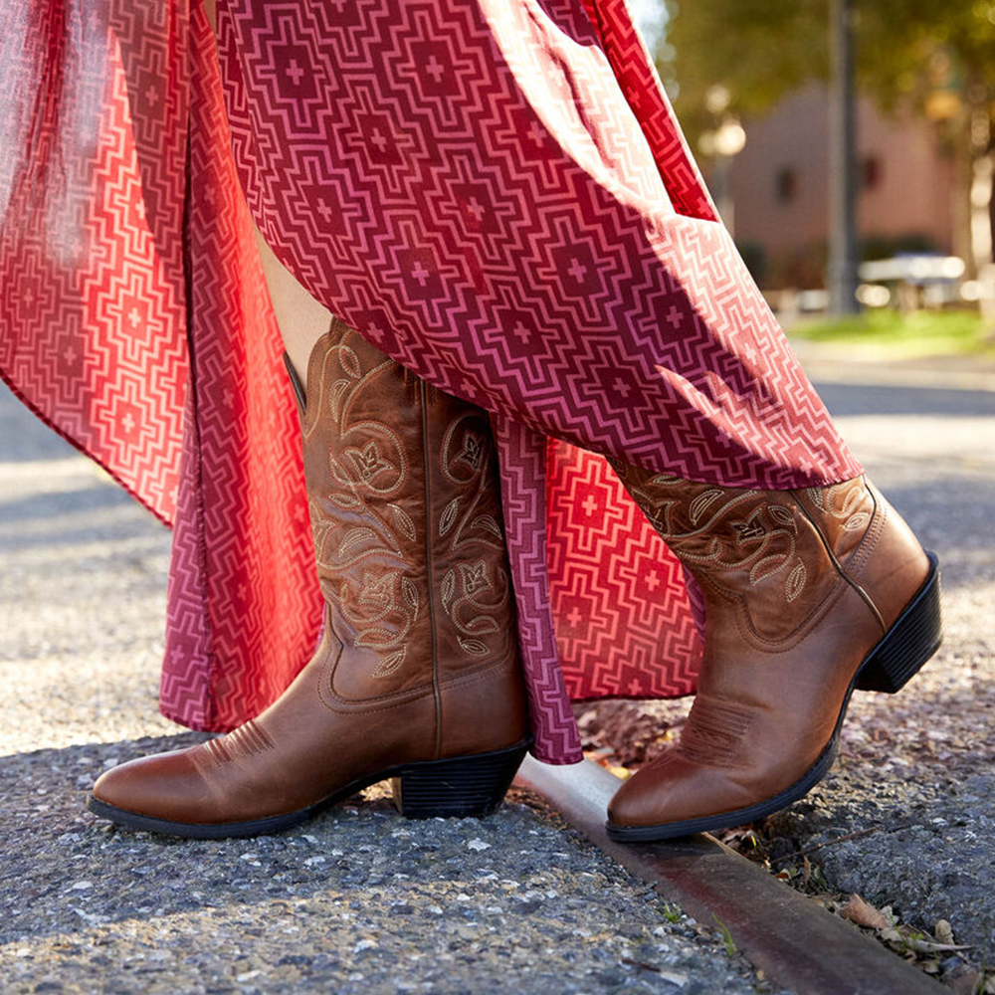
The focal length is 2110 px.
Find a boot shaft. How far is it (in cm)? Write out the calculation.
Pixel: (402, 522)
Edges: (336, 319), (438, 684)
Apparent size = √((438 - 336)² + (684 - 319)²) = 379 px
Real size ≈ 25.1 cm
Depth = focal length · real size / apparent size = 2110 · 25.1 / 379 = 139.7 cm
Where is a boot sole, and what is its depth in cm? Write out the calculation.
Pixel: (406, 785)
Edges: (93, 812), (513, 776)
Apparent size = √((513 - 93)² + (812 - 776)²) = 422 px
Real size ≈ 28.5 cm
Depth = focal length · real size / apparent size = 2110 · 28.5 / 422 = 142.5 cm
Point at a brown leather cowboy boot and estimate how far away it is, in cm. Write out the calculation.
Pixel: (379, 626)
Edges: (292, 825), (455, 399)
Apparent size = √((455 - 292)² + (825 - 399)²) = 456 px
Real size ≈ 30.3 cm
Depth = focal length · real size / apparent size = 2110 · 30.3 / 456 = 140.2 cm
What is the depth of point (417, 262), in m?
1.310
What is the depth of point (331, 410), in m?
1.388
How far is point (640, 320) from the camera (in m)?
1.306
